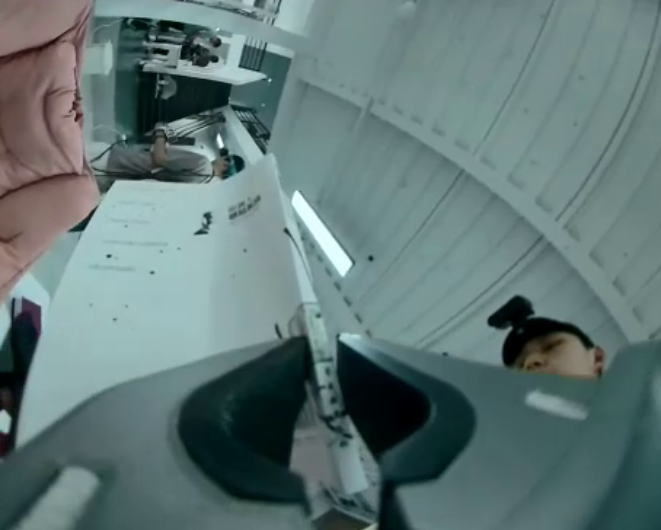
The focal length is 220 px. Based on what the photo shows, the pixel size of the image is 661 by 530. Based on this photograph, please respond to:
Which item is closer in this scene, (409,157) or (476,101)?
(476,101)

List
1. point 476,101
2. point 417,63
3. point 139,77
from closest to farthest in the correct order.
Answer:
point 476,101 < point 417,63 < point 139,77

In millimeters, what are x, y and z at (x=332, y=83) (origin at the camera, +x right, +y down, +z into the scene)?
(62, -2081, 2032)

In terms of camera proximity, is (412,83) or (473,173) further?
(412,83)

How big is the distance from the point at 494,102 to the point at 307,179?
234.4 cm

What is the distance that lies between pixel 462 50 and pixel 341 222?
80.17 inches

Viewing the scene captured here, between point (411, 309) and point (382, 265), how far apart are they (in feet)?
1.64

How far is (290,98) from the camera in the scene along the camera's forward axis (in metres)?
2.60

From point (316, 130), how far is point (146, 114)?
3461 mm

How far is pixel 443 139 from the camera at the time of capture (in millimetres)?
1355

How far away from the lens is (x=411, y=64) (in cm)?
140.7

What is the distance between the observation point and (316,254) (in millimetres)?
2997

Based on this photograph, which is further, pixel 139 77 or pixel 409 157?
pixel 139 77

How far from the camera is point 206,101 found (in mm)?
3840

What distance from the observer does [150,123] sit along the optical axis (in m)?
2.96

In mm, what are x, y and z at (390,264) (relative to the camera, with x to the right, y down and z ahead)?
(580, -1, 2100)

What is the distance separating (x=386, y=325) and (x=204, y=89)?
5.71m

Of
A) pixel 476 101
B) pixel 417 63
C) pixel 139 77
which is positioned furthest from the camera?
pixel 139 77

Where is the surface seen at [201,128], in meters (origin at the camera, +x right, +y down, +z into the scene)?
(-3.106, -3.234, 4.146)

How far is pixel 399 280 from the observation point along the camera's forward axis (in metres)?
2.06

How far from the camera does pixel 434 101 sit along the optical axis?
1.39m

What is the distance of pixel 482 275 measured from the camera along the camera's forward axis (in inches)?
57.56

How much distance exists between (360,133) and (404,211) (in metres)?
0.98
